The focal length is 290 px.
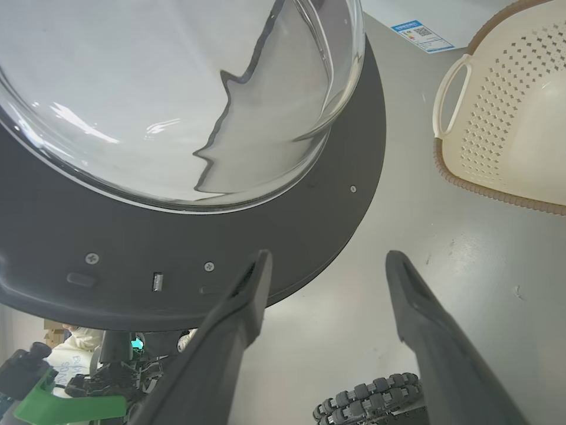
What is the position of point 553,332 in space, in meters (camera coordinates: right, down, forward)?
(0.381, 0.168, 0.345)

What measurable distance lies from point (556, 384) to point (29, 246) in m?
0.584

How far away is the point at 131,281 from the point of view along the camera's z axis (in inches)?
8.41

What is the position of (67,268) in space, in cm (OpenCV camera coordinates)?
(-14.2, 3.7, 20.4)

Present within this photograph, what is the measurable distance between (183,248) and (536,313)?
0.488 m

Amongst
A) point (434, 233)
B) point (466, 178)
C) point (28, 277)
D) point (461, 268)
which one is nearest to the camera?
point (28, 277)

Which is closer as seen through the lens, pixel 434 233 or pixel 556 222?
pixel 556 222

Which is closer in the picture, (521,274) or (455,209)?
(521,274)

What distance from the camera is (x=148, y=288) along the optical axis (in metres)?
0.215

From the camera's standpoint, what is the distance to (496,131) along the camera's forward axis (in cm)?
37.6

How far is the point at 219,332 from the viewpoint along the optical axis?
72 millimetres

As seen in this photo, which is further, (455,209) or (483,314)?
(455,209)

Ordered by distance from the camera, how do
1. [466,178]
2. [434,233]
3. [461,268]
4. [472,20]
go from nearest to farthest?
[466,178] → [472,20] → [461,268] → [434,233]

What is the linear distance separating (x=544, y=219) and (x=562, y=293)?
4.46 inches

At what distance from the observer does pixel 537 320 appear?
1.208ft

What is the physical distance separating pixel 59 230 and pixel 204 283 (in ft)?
0.324

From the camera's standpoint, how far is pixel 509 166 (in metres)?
0.381

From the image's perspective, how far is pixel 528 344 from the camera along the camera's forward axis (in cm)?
37.0

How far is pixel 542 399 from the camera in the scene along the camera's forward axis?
0.330m

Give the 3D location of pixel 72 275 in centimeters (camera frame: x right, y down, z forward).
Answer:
(-13.9, 4.2, 20.4)

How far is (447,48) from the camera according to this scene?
51.9 cm

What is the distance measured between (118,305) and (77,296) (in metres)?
0.025

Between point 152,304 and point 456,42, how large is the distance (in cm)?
60.4
